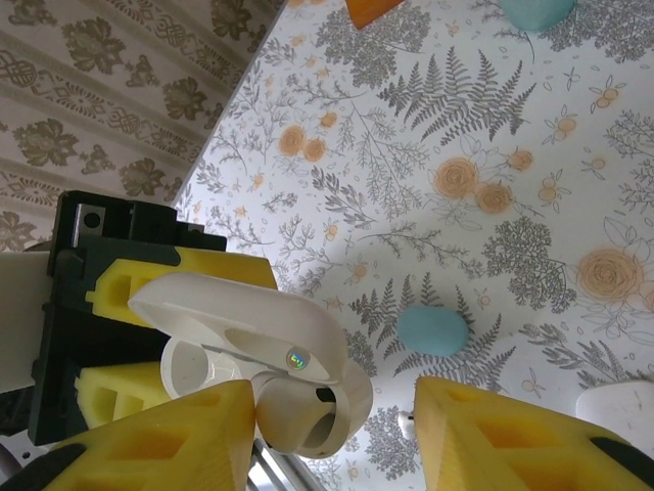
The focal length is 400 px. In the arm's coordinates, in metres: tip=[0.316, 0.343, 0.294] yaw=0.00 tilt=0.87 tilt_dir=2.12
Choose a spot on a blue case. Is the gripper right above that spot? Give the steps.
Blue case: pixel (434, 330)
Spot straight below the gripper: (335, 397)
Gap right in the image ≈ -0.056 m (measured parallel to the ground, though from here the point appears right of the landing spot)
Gap up in the image ≈ 0.029 m
Image right, in the arm's axes = (cos(yaw), sin(yaw)) = (cos(0.00), sin(0.00)) = (1.000, 0.000)
Image up, in the arm's axes = (-sin(yaw), cos(yaw)) = (0.000, 1.000)
Move = gap right * image right + gap up * image up = -0.056 * (1.000, 0.000) + 0.029 * (0.000, 1.000) = (-0.056, 0.029) m
New position = tip + move = (0.316, 0.343) + (-0.056, 0.029) = (0.260, 0.372) m
Length of the move = sqrt((-0.056)^2 + 0.029^2) = 0.063 m
Lined up (within 0.02 m)? 0.063 >= 0.02, so no
